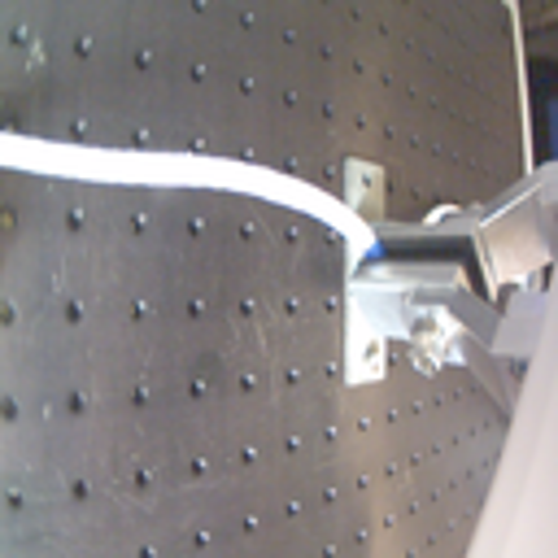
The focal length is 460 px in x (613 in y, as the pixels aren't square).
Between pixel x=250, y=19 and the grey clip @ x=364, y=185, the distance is 3.5 in.
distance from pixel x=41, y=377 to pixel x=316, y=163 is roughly 5.7 in
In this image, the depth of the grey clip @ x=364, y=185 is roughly 9.4 in.
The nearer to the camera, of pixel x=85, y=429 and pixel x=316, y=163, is pixel x=85, y=429.
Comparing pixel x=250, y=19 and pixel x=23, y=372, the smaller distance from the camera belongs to pixel x=23, y=372.
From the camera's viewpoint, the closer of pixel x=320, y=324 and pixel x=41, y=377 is pixel x=41, y=377.
